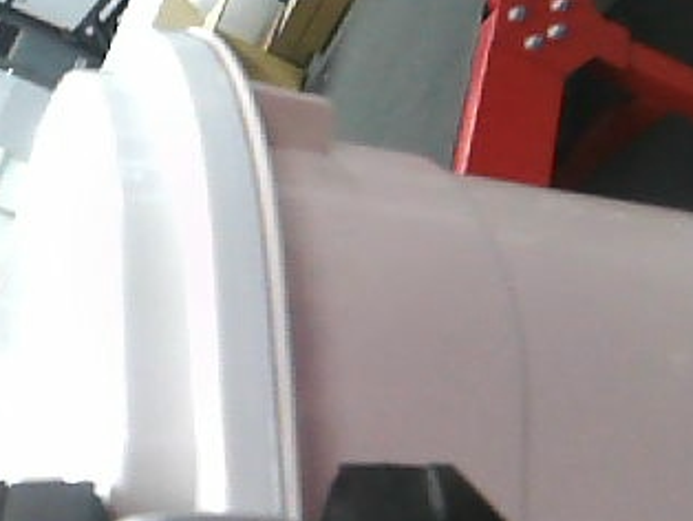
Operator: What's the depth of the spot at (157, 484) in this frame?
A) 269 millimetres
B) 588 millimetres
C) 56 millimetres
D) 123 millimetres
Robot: D)
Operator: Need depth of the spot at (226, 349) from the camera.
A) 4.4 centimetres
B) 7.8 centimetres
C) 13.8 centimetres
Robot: C)
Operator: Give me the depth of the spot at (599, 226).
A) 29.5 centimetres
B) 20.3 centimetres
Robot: B)
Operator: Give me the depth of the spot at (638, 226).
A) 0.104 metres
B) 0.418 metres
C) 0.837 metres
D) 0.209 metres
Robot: D)
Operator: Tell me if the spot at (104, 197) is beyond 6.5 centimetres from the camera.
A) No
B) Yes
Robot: B)
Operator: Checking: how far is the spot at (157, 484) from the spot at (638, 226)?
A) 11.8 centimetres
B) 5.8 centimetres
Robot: A)
